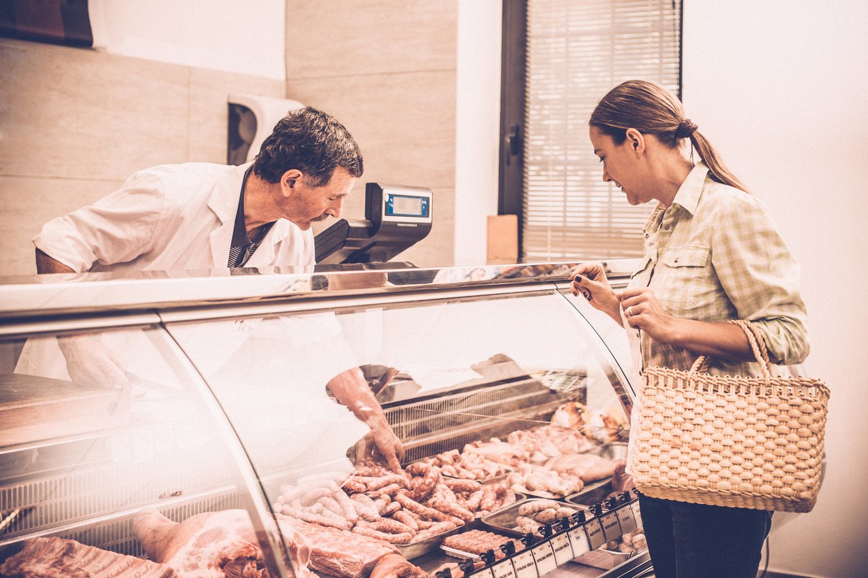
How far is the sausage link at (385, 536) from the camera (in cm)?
151.8
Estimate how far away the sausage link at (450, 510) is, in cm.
169.5
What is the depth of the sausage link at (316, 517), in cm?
147.9
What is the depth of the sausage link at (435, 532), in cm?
160.0
